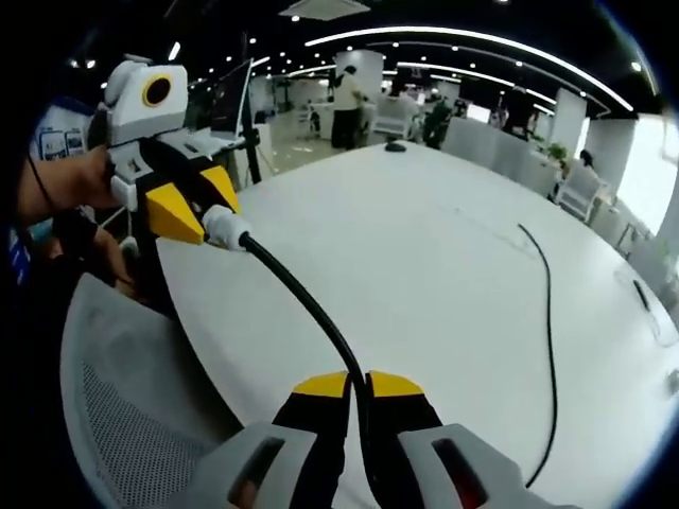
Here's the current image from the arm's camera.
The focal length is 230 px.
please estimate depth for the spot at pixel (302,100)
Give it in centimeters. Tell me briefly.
Estimated at 432.6 centimeters.
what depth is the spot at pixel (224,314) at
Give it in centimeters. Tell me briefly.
Close to 28.2 centimeters.
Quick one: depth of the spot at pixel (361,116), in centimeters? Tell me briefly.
309.9 centimeters.
